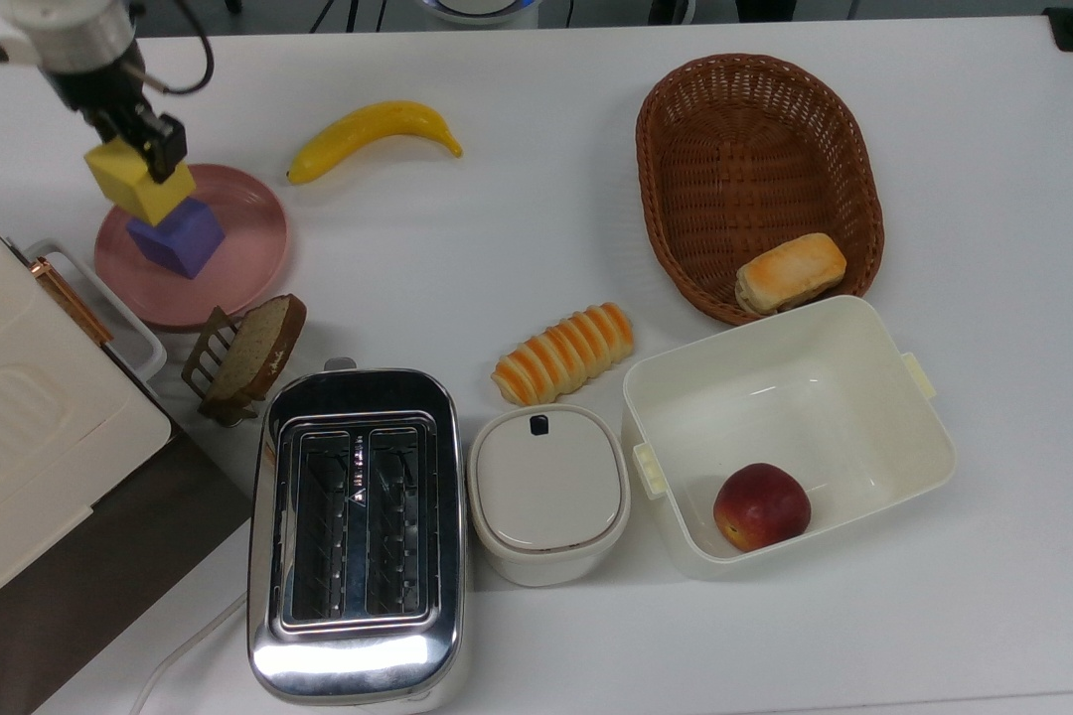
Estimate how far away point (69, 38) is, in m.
0.629
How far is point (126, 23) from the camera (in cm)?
66.3
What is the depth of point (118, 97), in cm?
70.8
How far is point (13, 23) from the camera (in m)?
0.617
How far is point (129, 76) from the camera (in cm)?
70.4
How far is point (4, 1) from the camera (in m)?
0.602
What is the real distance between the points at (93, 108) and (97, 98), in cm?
1.4
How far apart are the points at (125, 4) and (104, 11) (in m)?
0.029
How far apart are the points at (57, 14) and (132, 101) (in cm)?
11.8
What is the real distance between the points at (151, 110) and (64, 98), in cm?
6.5
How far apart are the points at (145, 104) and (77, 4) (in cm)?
13.2
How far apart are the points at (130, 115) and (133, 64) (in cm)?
4.8
